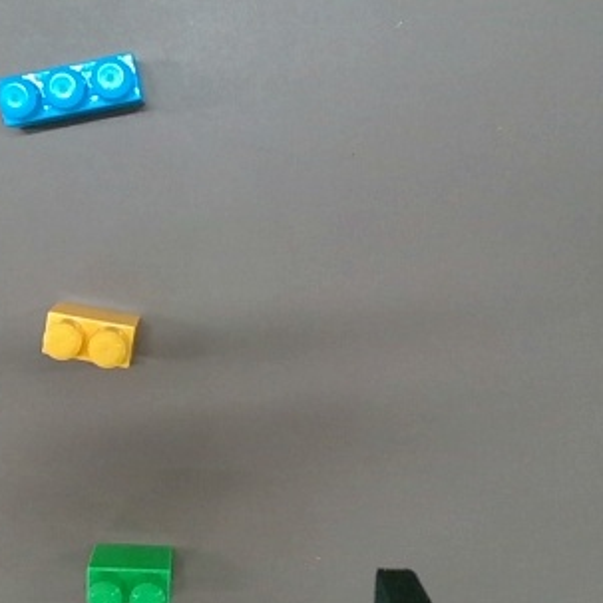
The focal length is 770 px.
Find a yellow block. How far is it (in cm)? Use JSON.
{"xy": [80, 333], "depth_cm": 54.0}
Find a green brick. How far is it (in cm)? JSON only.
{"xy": [128, 574], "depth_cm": 58.1}
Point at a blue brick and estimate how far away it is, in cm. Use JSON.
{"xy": [98, 86], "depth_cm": 50.6}
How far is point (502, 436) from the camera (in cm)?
60.0
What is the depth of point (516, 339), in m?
0.585
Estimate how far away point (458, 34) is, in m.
0.544
